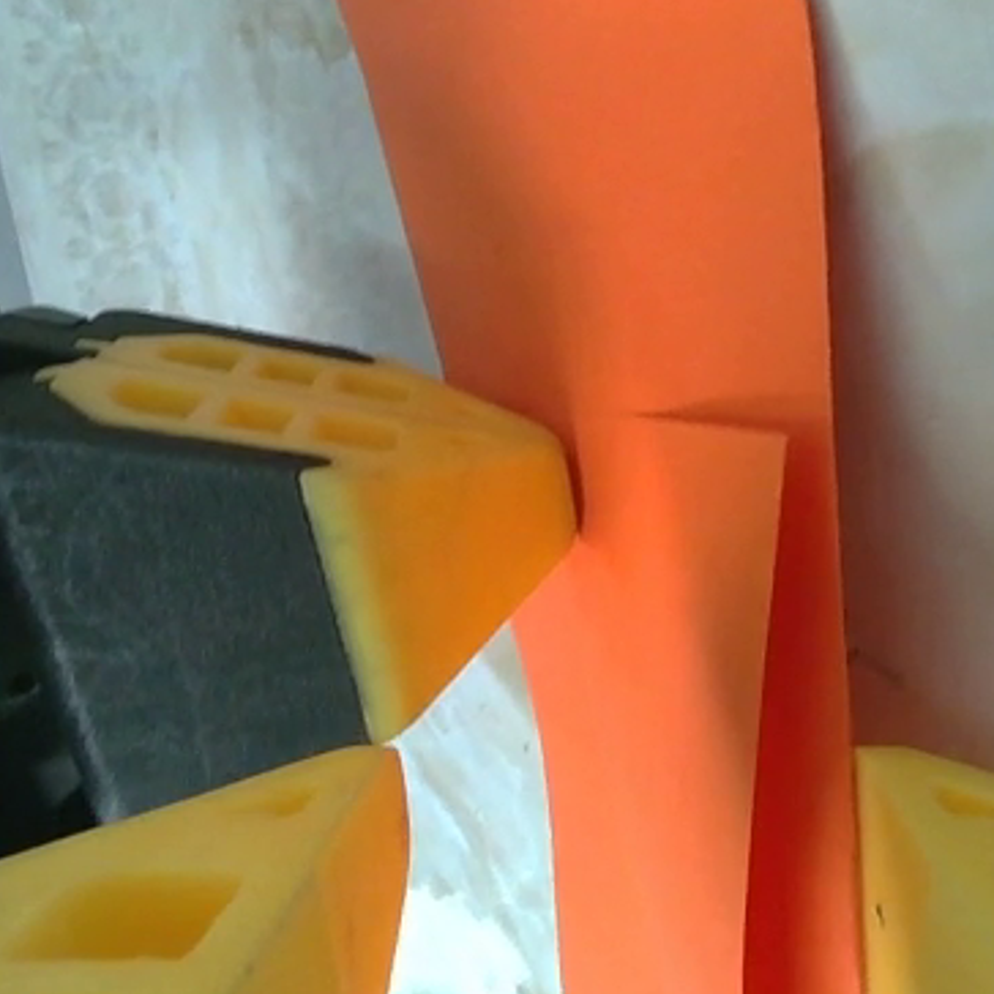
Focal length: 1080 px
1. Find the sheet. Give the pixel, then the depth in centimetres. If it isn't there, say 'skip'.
column 621, row 189, 11.7 centimetres
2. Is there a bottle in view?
no
